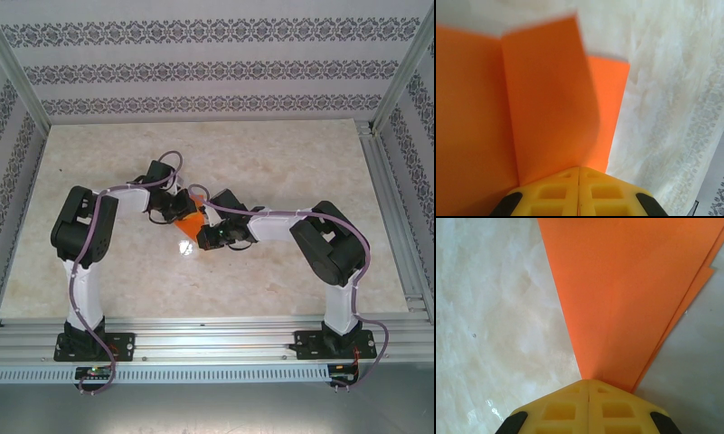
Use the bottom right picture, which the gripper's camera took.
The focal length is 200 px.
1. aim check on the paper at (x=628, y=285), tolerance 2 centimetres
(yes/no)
No
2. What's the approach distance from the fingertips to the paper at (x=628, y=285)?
Something like 1.0 centimetres.
